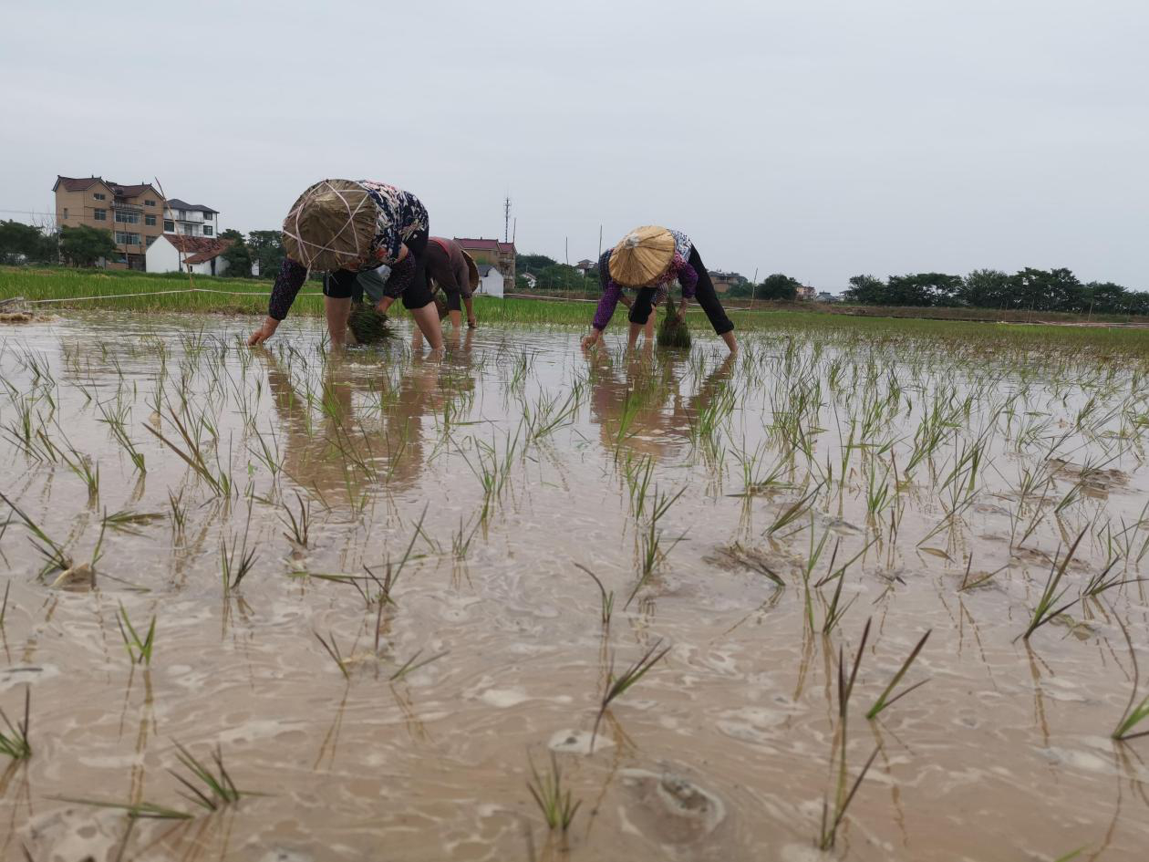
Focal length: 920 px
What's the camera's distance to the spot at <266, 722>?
Close to 1.40 m.
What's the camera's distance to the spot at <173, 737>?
Close to 1.38 m.
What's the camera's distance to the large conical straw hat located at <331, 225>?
Close to 3.73 m.
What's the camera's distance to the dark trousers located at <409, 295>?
Close to 4.32 m.
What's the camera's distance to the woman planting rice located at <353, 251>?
Close to 3.80 m.
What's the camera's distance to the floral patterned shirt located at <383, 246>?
Close to 3.91 m.
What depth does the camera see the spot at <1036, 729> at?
I'd estimate 1.45 m.
